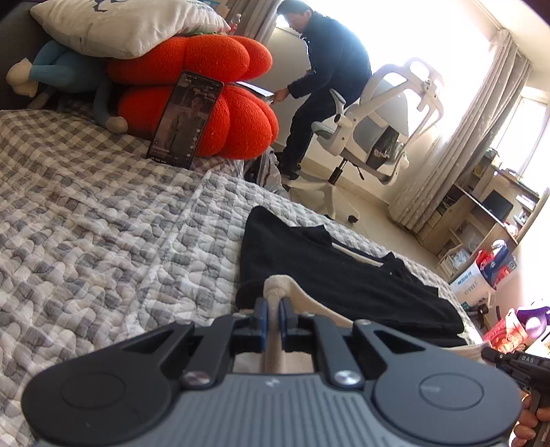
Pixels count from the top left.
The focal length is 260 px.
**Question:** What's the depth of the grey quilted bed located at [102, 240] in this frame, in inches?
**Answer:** 8.2 in

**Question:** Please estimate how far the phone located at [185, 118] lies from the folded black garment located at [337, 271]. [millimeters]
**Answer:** 318 mm

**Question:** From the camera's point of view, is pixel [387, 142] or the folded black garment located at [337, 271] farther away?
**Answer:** Pixel [387, 142]

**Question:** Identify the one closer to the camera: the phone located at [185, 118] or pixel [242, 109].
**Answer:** The phone located at [185, 118]

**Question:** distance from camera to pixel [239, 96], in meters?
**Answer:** 0.456 m

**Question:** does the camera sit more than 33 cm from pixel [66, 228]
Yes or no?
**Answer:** No

